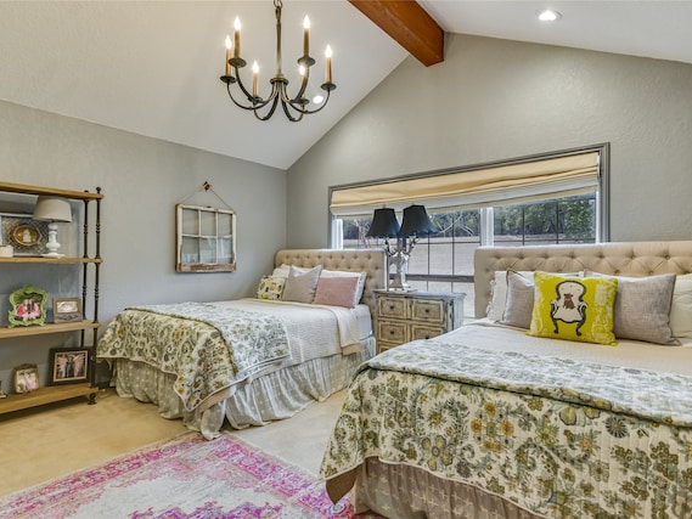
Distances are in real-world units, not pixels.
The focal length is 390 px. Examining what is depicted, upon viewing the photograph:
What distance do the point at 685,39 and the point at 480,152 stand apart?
144cm

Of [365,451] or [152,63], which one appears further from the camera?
[152,63]

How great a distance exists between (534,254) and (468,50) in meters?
1.95

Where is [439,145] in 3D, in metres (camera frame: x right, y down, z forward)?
(0.88, -1.08, 3.76)

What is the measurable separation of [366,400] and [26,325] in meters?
2.67

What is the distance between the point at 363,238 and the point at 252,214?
4.35 feet

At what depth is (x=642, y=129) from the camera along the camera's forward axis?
284 centimetres

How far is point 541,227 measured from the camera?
3386mm

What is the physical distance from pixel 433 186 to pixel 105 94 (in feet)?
9.60

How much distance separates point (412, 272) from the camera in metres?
4.09

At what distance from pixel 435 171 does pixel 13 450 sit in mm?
3746

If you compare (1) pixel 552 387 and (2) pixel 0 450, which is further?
(2) pixel 0 450

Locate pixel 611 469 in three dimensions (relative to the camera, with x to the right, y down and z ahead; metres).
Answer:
(0.78, 0.62, 1.19)

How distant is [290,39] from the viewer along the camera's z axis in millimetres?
3337

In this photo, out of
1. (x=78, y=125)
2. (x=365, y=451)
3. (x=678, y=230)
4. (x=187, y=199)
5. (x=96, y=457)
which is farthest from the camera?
(x=187, y=199)

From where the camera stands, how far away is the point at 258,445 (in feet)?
7.81

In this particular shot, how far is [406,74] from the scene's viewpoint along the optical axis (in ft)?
13.1

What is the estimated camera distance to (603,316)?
2.21m

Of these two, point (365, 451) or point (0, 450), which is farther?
point (0, 450)

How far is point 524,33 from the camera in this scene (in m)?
3.10

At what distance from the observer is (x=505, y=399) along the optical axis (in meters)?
1.38

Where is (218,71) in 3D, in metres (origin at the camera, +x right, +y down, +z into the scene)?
(-1.10, -1.63, 3.35)

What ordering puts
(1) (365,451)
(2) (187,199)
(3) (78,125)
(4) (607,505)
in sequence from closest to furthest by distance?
(4) (607,505) → (1) (365,451) → (3) (78,125) → (2) (187,199)
